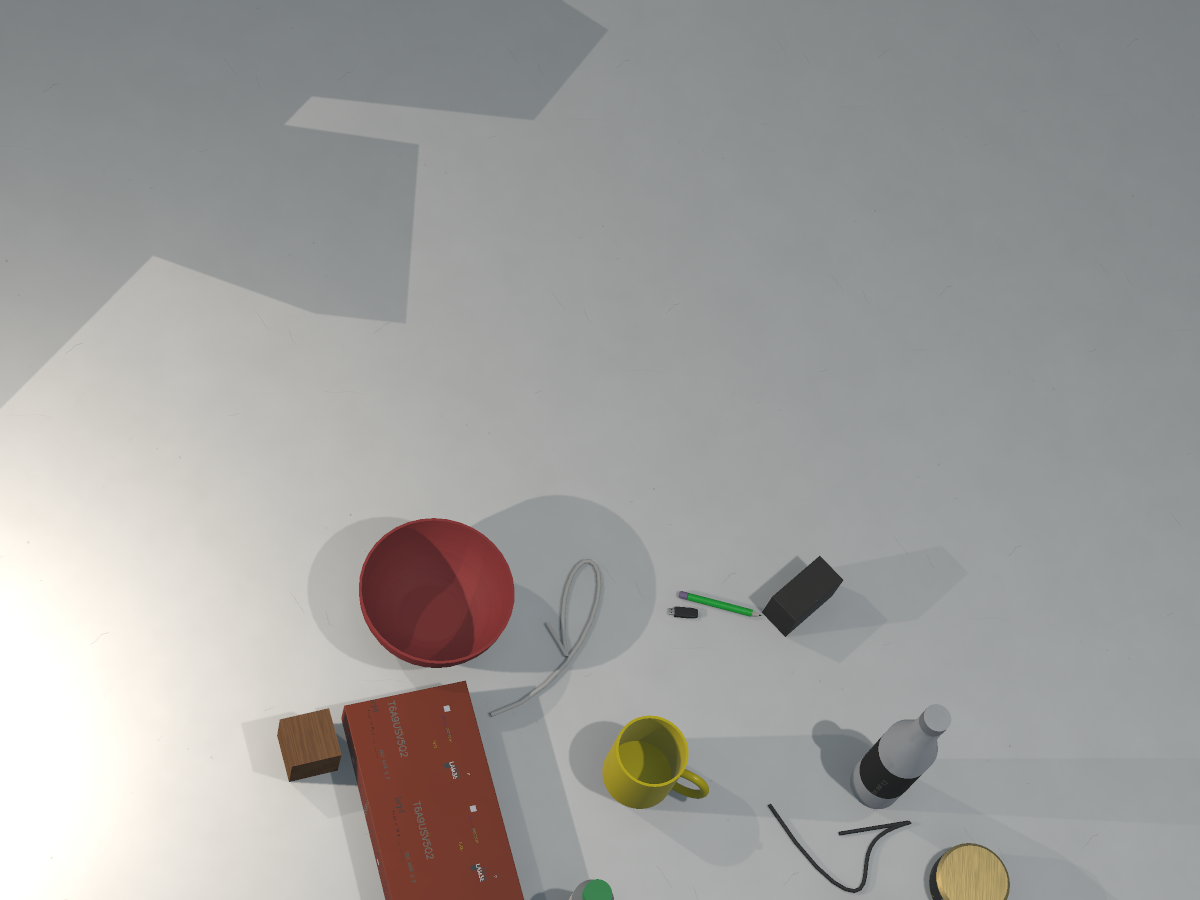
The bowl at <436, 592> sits 262 centimetres from the camera.
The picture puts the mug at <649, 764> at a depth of 258 centimetres.
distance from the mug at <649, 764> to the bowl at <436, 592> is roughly 31 centimetres
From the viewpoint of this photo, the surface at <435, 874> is 244 centimetres away.
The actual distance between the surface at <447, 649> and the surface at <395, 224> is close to 56 centimetres.
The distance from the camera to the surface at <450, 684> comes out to 254 centimetres.
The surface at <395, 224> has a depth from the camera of 283 centimetres.
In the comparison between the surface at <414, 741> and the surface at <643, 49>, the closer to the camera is the surface at <414, 741>.
